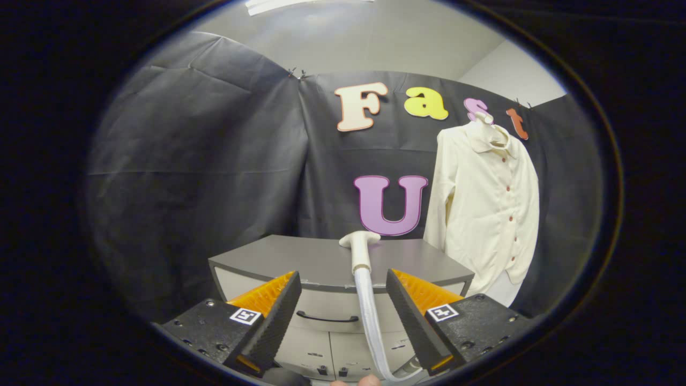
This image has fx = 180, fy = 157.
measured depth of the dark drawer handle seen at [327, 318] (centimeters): 23.1
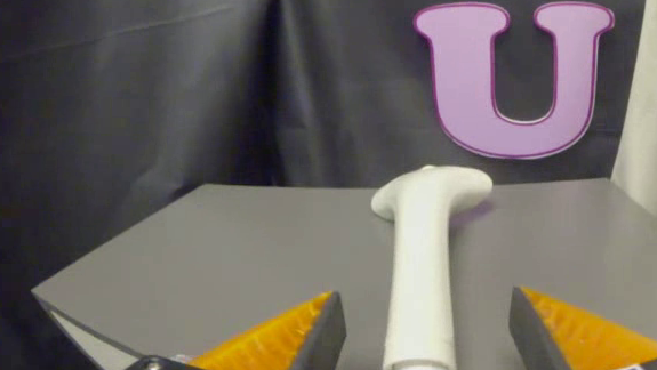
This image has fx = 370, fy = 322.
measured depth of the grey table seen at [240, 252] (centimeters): 30.3
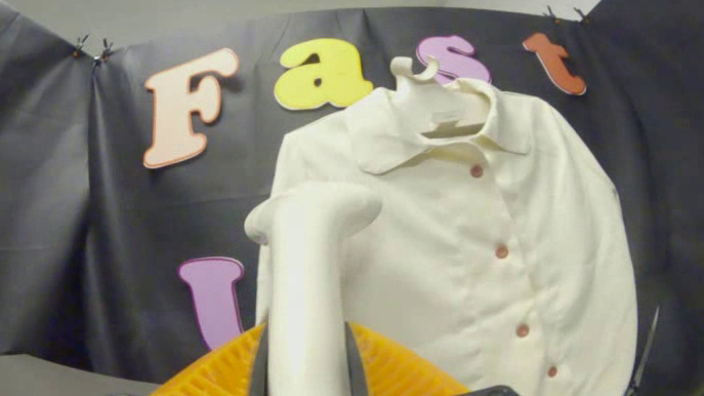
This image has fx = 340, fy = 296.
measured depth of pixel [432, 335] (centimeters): 28.0
